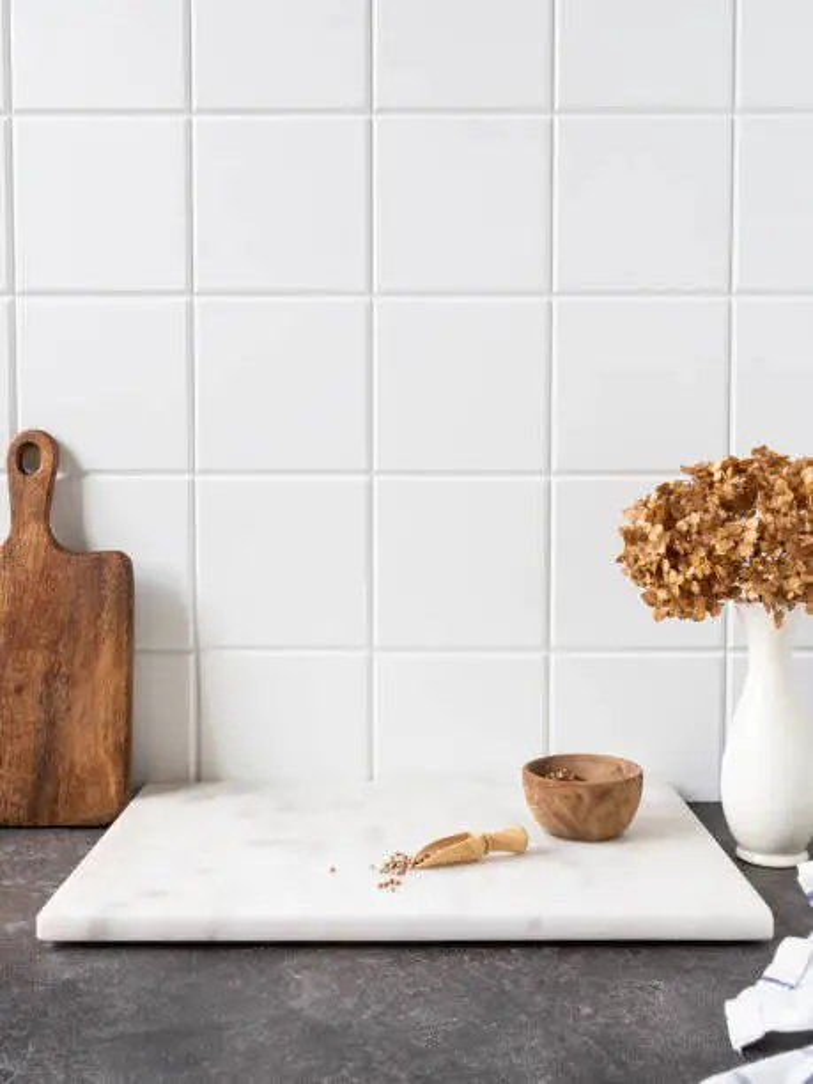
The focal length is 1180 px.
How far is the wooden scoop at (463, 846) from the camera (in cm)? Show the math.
Endpoints: (411, 859), (528, 838)
True size ≈ 10.1 cm
Size in pixels = √((528 - 411)² + (859 - 838)²) = 119 px
Depth = focal length × true size / size in pixels = 1180 × 10.1 / 119 = 100.2 cm
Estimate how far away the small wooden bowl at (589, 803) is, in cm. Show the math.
Endpoints: (523, 793), (642, 793)
True size ≈ 10.3 cm
Size in pixels = 642 - 523 = 119 px
Depth = focal length × true size / size in pixels = 1180 × 10.3 / 119 = 102.1 cm
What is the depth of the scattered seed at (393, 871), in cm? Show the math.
Endpoints: (375, 883), (418, 855)
True size ≈ 4.3 cm
Size in pixels = √((418 - 375)² + (883 - 855)²) = 51 px
Depth = focal length × true size / size in pixels = 1180 × 4.3 / 51 = 99.5 cm
